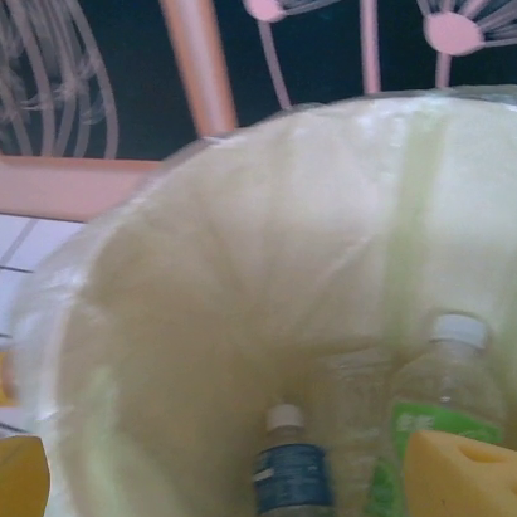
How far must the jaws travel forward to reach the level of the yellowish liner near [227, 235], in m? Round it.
0.20 m
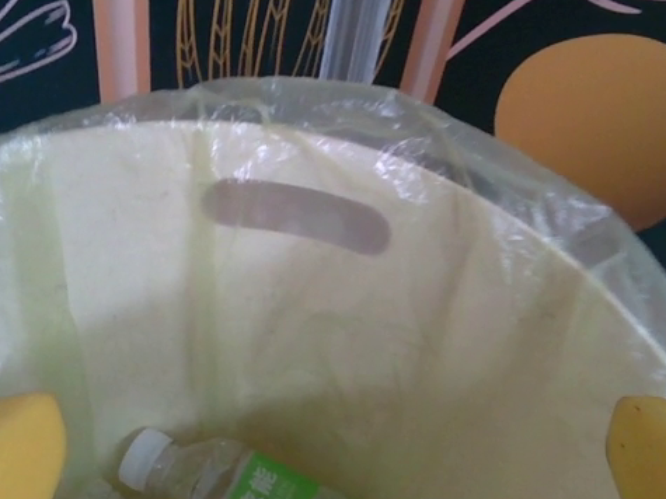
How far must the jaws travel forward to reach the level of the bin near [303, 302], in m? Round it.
0.17 m
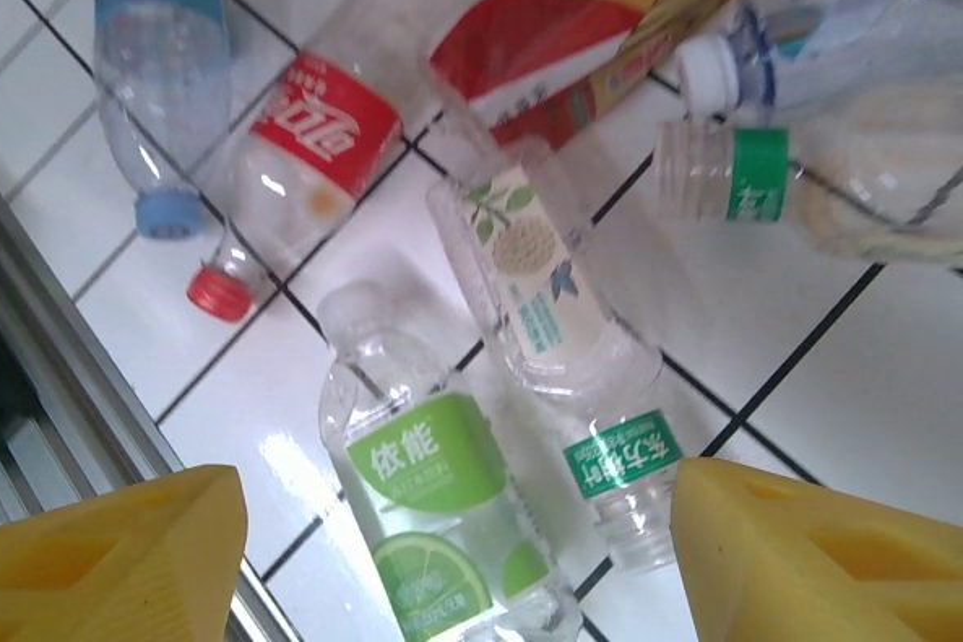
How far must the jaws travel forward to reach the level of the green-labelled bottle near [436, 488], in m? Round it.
0.10 m
